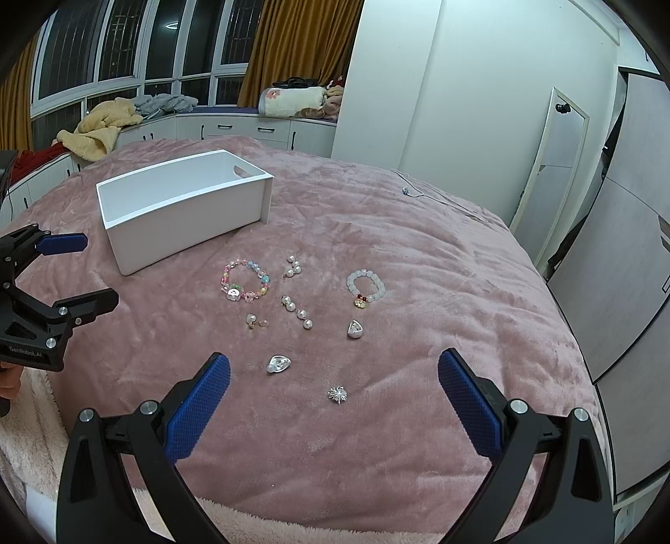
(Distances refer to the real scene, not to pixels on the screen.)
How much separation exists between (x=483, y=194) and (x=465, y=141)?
0.350 metres

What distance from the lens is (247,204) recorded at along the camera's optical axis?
0.424 metres

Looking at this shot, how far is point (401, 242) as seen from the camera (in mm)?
507

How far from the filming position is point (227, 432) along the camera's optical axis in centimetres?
20.8

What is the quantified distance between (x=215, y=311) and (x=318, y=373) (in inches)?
5.99

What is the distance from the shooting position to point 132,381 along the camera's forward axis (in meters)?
0.205

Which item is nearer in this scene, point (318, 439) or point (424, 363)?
point (318, 439)

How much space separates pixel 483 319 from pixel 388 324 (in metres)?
0.164

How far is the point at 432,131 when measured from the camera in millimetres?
1163

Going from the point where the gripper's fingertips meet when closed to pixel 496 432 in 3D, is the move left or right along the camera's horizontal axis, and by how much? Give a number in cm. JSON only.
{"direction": "right", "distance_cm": 4.8}

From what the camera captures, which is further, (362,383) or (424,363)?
(424,363)

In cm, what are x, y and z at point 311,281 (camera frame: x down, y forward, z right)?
(0.5, 38.4, -3.6)

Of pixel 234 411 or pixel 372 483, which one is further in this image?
pixel 234 411

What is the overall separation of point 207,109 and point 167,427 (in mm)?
2596

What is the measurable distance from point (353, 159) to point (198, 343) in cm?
132.1

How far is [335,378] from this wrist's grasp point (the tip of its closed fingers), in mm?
166

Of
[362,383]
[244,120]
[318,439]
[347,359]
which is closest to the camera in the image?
[318,439]

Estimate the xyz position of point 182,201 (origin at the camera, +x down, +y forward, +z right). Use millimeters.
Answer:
(-108, 304, -215)

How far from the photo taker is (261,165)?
682 mm

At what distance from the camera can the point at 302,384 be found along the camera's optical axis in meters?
0.266

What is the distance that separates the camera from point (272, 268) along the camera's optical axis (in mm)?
388

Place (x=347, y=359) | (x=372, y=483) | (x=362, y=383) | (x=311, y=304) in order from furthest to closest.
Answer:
(x=311, y=304)
(x=347, y=359)
(x=362, y=383)
(x=372, y=483)

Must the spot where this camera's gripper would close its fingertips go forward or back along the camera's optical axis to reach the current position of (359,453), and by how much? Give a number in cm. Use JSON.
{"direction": "forward", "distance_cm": 8.4}

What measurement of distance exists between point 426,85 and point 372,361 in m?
1.386

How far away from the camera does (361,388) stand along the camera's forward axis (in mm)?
270

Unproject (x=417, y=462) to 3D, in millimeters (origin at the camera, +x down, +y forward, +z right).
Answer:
(187, 203, 84)

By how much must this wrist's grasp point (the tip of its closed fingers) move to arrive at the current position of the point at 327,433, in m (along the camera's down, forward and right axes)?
(0.121, 0.099, -0.009)
